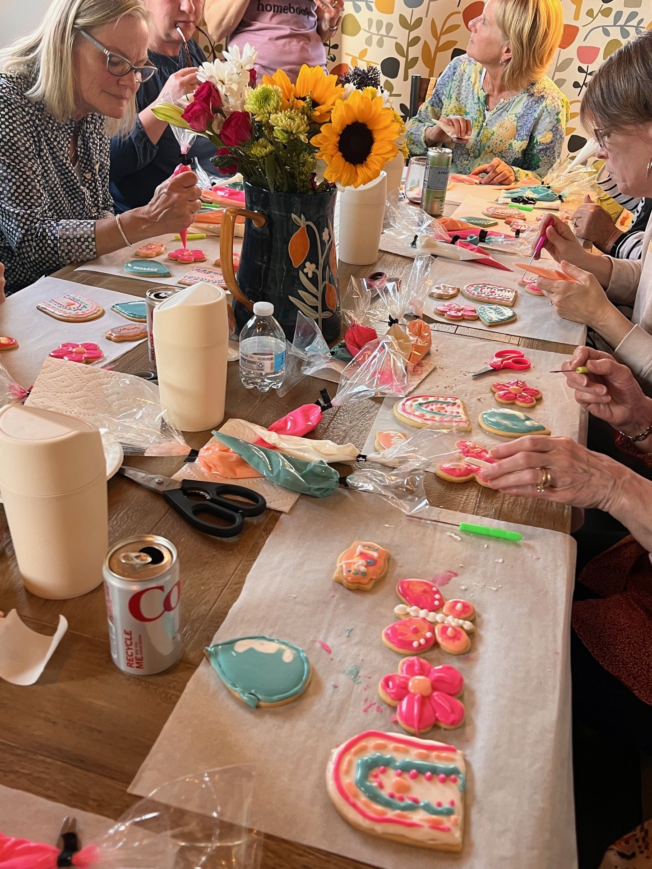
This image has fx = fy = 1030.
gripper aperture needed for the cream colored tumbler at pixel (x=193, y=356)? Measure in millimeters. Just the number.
77
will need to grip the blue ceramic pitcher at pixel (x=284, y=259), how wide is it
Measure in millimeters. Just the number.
149
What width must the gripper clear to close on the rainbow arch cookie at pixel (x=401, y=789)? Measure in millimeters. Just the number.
82
